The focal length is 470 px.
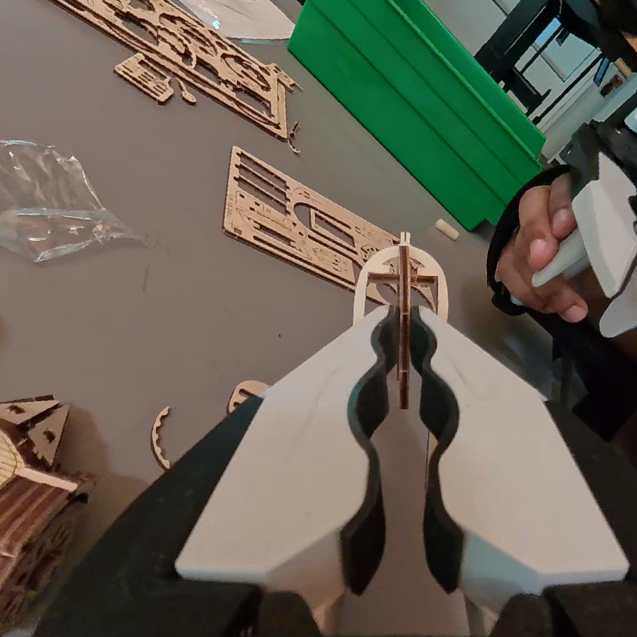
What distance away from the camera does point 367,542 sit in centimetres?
6.8

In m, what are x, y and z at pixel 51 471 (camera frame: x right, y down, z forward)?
(-0.062, 0.038, 0.128)

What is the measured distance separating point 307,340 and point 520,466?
0.191m

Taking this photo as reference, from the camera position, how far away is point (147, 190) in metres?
0.267

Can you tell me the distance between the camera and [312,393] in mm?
98

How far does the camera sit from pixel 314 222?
0.340 m

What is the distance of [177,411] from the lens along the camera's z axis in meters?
0.195

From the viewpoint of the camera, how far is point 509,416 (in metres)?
0.084

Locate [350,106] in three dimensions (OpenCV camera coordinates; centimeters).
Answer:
(4.2, -21.7, 51.0)

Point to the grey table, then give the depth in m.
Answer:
(94,311), 0.206 m

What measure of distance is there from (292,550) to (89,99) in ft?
0.943

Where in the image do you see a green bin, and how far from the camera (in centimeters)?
[398, 85], 47.3 centimeters

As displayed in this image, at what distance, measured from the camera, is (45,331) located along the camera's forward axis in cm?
19.1

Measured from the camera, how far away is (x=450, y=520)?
2.61 inches
